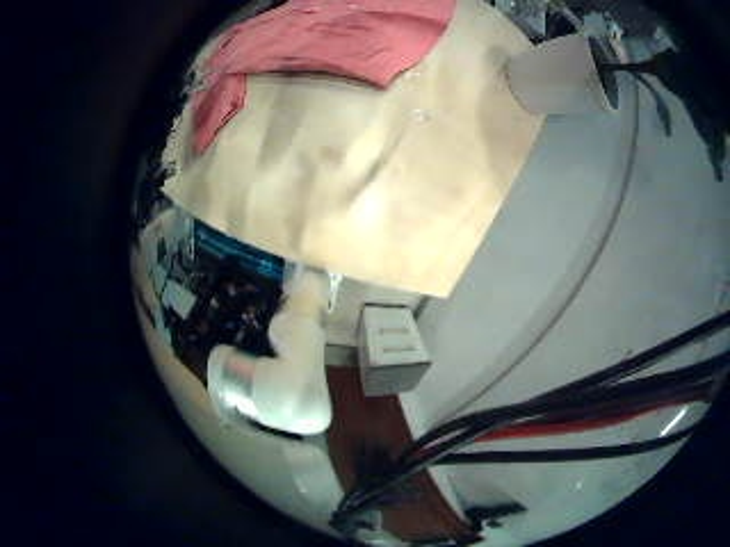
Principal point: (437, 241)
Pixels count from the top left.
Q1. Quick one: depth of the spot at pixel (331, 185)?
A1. 10.2 inches

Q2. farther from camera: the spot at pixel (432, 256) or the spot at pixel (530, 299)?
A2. the spot at pixel (530, 299)

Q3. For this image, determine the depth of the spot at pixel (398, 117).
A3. 10.0 inches

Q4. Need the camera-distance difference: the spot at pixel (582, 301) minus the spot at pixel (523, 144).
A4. 5.3 inches

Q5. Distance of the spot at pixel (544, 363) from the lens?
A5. 21.0 inches

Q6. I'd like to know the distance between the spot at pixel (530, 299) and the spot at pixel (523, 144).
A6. 24.8 inches

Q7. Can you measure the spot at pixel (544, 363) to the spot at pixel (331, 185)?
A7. 35.8 inches

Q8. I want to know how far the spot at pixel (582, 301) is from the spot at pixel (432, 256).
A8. 23.9 inches

